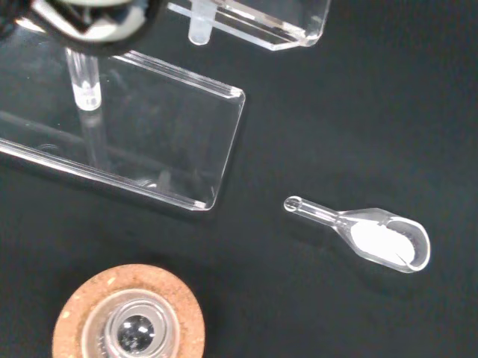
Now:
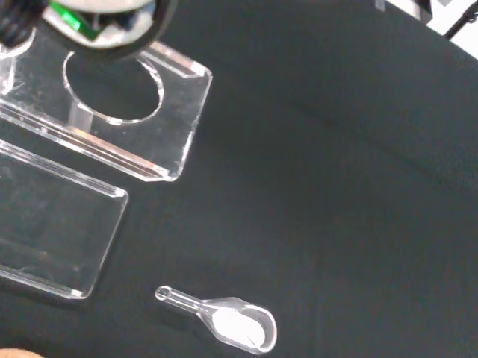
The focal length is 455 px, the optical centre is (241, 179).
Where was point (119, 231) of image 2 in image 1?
[238, 137]
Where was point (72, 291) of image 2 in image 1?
[196, 203]
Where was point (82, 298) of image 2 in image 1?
[206, 210]
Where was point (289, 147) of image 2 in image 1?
[437, 24]
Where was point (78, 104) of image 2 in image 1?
out of view
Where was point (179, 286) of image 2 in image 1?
[310, 196]
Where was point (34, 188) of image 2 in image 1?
[145, 93]
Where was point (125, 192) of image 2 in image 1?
[241, 91]
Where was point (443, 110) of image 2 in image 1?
out of view
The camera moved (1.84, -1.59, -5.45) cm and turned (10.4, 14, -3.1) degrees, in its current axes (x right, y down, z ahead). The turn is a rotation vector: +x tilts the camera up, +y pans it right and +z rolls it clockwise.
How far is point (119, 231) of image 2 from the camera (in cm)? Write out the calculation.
In image 1: (238, 137)
Lens distortion: small
Corrected for the turn = (238, 137) rotated by (-10.4, -14, 3.1) degrees = (124, 217)
Shift in y = 217 - 231 = -14 px
Pixels from centre = 217 - 179 = 38 px
Depth = (focal length · move down - pixels from centre · move ahead) / shift = (455 · (-1.59) - 38 · (-5.45)) / (-14) = (-723.45 - (-207.1)) / (-14) = -516.35 / (-14) = 36.9 cm
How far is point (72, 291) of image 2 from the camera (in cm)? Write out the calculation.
In image 1: (196, 203)
Lens distortion: small
Corrected for the turn = (196, 203) rotated by (-10.4, -14, 3.1) degrees = (72, 286)
Shift in y = 286 - 291 = -5 px, too small to triangulate
Estimated depth ≈ 33.5 cm
